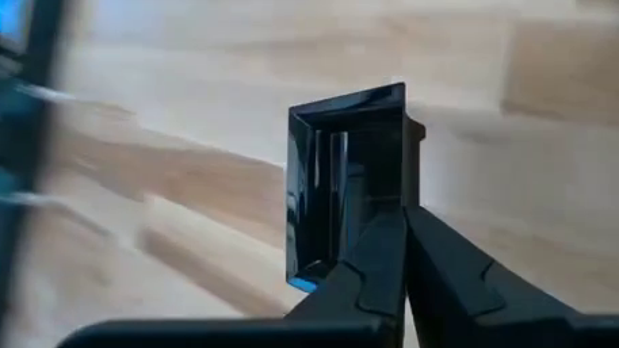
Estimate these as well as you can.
How far back from the lens is the small square black plate at column 343, row 175?
Answer: 13.7cm
Between pixel column 25, row 92 and pixel column 286, row 33, what's closest to the camera?
Answer: pixel column 286, row 33
Please tell me whether pixel column 359, row 54 or pixel column 125, row 56 is farther from the camera.
Answer: pixel column 125, row 56
distance camera pixel column 583, row 80
Answer: 15.0cm
